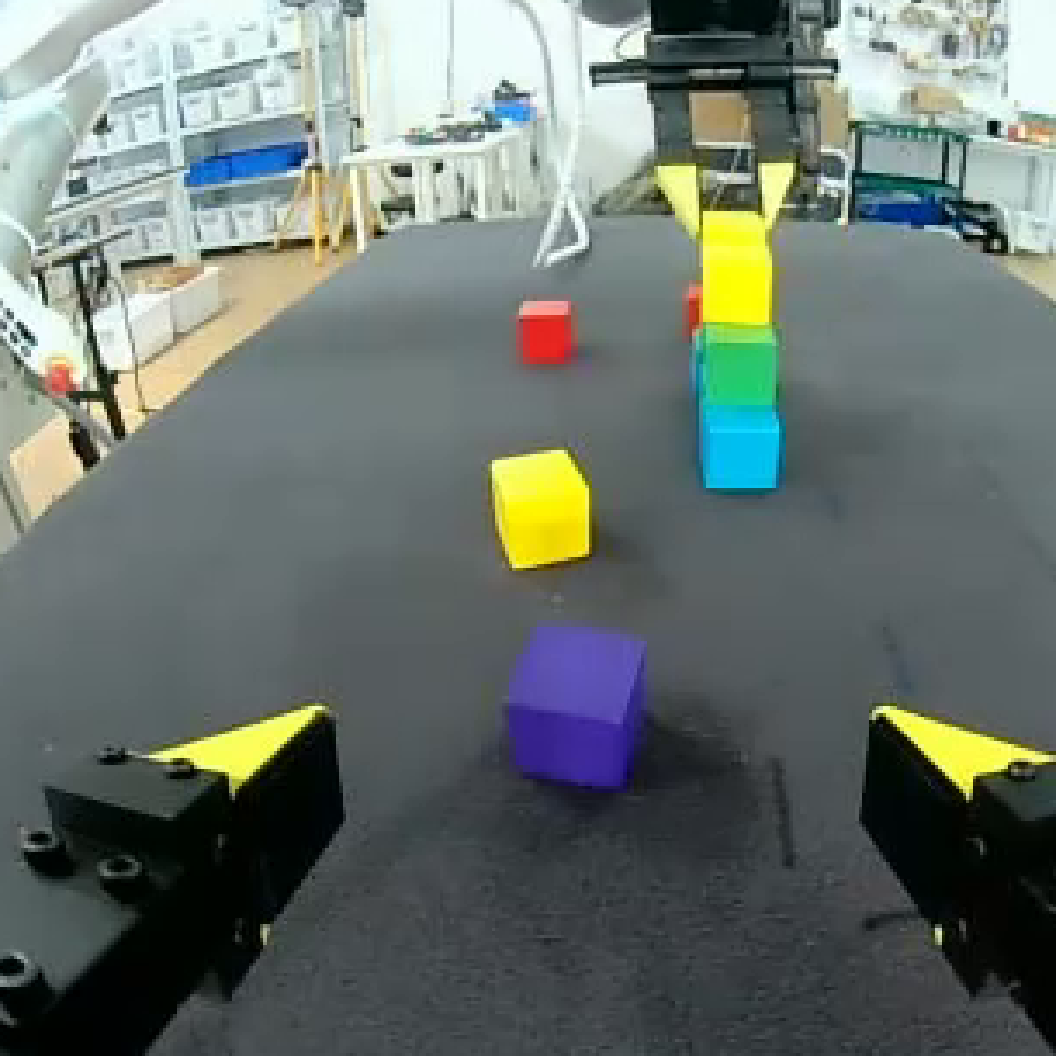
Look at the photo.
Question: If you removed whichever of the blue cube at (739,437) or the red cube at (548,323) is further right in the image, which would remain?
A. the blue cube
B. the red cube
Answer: B

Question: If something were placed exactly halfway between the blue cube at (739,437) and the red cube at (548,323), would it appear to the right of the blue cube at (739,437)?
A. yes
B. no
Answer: B

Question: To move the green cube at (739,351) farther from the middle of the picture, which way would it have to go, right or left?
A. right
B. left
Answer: A

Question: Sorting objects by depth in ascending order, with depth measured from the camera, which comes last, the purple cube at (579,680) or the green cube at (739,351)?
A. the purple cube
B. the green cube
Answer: B

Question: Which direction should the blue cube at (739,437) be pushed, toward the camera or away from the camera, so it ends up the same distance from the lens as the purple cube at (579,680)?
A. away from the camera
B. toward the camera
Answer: B

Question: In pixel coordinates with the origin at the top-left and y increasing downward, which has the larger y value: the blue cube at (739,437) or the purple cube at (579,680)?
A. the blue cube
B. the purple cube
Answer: B

